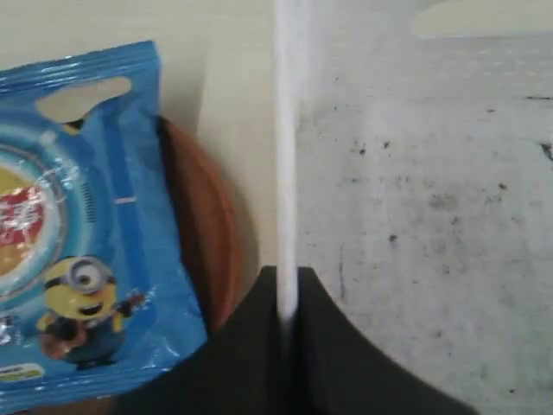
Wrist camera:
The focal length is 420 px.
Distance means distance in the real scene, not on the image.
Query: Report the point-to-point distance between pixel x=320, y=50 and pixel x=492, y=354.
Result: about 14.8 centimetres
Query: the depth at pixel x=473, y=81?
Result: about 19.5 centimetres
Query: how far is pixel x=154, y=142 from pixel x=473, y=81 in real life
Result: about 14.3 centimetres
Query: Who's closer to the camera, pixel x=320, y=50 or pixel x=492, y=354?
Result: pixel x=492, y=354
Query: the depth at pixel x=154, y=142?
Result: about 17.0 centimetres
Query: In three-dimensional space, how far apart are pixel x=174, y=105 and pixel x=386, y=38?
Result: about 10.5 centimetres
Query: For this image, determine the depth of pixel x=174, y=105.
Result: about 20.6 centimetres
